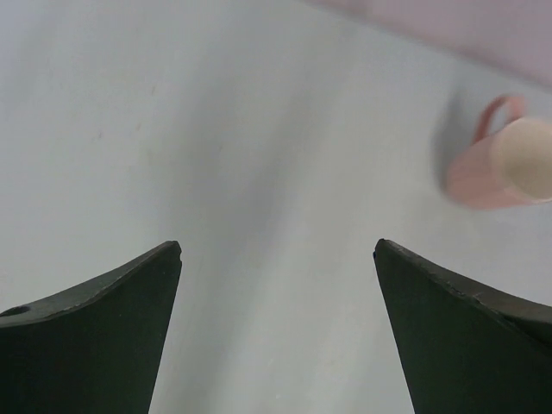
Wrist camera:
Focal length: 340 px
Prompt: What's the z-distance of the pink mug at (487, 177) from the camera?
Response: 32.1 cm

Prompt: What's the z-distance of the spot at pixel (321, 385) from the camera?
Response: 37.9 cm

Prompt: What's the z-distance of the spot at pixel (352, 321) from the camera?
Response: 39.1 cm

